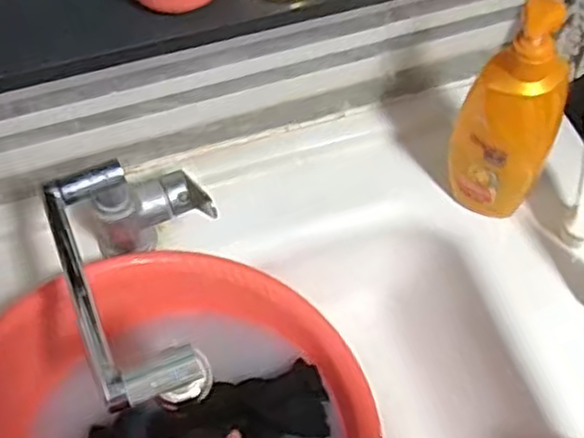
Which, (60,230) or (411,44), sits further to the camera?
(411,44)

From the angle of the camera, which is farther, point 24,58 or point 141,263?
point 141,263

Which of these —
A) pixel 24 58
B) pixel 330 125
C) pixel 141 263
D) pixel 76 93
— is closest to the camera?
pixel 24 58

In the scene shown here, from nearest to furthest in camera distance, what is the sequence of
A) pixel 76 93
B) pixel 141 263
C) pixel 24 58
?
pixel 24 58, pixel 76 93, pixel 141 263

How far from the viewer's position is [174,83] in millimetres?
656

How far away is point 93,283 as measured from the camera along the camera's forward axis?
0.690 meters

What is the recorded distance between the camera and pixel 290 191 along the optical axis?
2.641 feet

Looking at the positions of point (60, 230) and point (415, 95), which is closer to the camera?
point (60, 230)

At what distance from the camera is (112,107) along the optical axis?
25.89 inches

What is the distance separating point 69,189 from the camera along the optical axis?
0.574 meters

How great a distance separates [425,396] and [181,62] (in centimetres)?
41.5

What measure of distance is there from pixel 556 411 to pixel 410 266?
0.206m

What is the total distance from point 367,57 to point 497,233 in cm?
23.0

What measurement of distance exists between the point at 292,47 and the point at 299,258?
0.825 feet

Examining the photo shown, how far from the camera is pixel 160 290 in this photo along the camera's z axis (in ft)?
2.342

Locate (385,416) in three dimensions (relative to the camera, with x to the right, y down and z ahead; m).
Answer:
(0.099, 0.207, 0.766)

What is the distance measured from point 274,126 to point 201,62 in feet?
0.412

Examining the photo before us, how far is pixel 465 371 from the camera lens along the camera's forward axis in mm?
726

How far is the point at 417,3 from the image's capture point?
0.674 m

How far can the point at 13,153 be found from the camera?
0.672 meters

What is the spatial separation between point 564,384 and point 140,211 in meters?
0.459

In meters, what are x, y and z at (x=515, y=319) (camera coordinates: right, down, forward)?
(0.236, 0.106, 0.757)

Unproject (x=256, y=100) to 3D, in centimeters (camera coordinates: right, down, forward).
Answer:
(-3.5, -11.7, 70.6)
